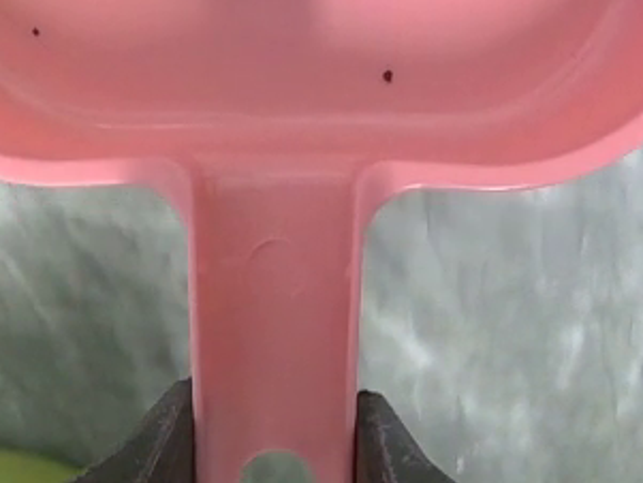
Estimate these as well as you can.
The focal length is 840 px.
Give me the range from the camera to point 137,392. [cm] 22.4 cm.
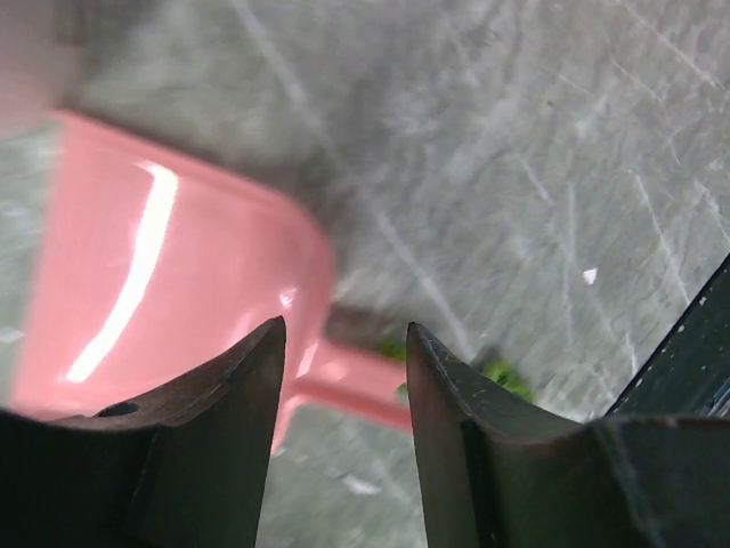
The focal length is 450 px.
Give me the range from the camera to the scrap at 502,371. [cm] 24.7 cm.
